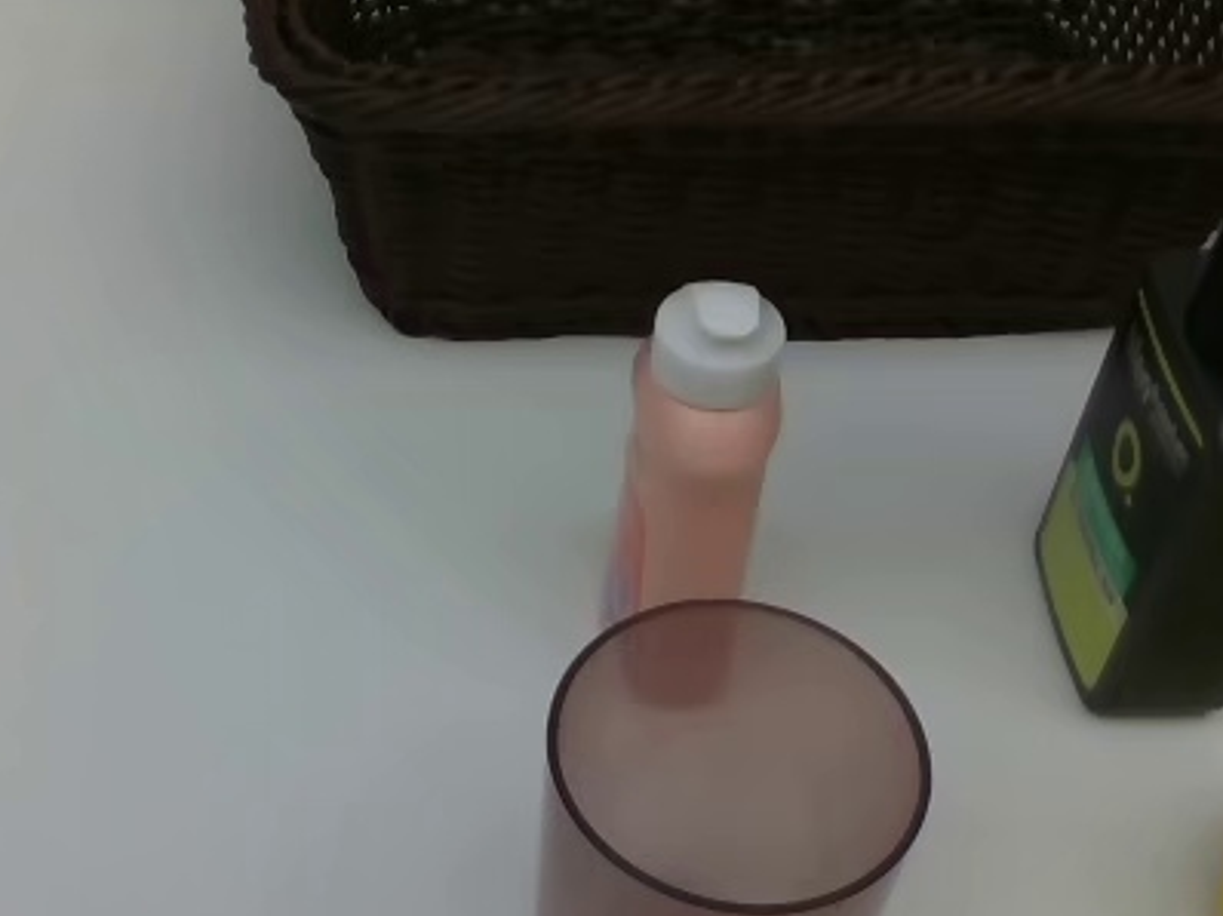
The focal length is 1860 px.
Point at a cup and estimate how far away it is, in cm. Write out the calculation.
Location: (732, 846)
Edge pixels: (544, 846), (897, 865)
Size in pixels = sqrt((897 - 544)**2 + (865 - 846)**2) = 354 px
Physical size ~ 6.5 cm
Depth = focal length * physical size / size in pixels = 1860 * 6.5 / 354 = 34.2 cm
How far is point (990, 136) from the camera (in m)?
0.494
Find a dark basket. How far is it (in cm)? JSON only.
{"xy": [785, 96], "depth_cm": 47.5}
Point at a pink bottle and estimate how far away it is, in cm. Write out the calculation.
Location: (705, 481)
Edge pixels: (627, 446), (767, 463)
Size in pixels = sqrt((767 - 627)**2 + (463 - 446)**2) = 141 px
Physical size ~ 3.1 cm
Depth = focal length * physical size / size in pixels = 1860 * 3.1 / 141 = 40.9 cm
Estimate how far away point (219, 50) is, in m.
0.665
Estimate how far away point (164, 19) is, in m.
0.675
